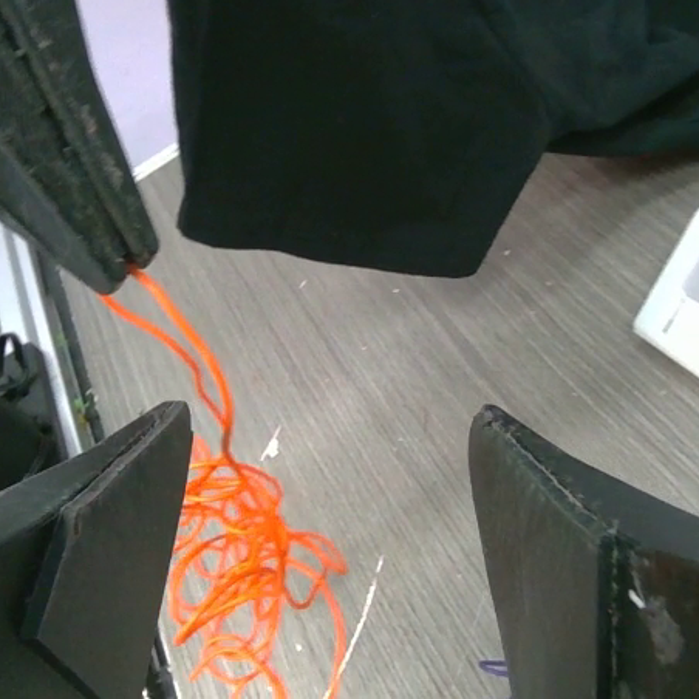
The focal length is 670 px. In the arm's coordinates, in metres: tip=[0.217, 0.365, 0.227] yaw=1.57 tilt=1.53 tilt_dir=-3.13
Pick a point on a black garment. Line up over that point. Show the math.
Black garment: at (385, 79)
Going straight down, the gripper lands at: (475, 637)
Offset right in the picture ≈ 0.016 m, after correcting for the viewing angle (in raw pixels, the point is left of the landing spot)
Offset up in the picture ≈ 0.164 m
Picture right, in the arm's axes = (cos(yaw), sin(yaw)) = (cos(1.57), sin(1.57)) = (0.001, 1.000)
Picture up, in the arm's axes = (-sin(yaw), cos(yaw)) = (-1.000, 0.001)
Move = offset right · picture right + offset up · picture up = 0.016 · (0.001, 1.000) + 0.164 · (-1.000, 0.001) = (-0.164, 0.016) m
Target = tip + move = (0.217, 0.365) + (-0.164, 0.016) = (0.053, 0.381) m
Length of the move = √((-0.164)² + 0.016²) = 0.165 m
Lined up to begin with (within 0.02 m)? 0.165 ≥ 0.02, so no
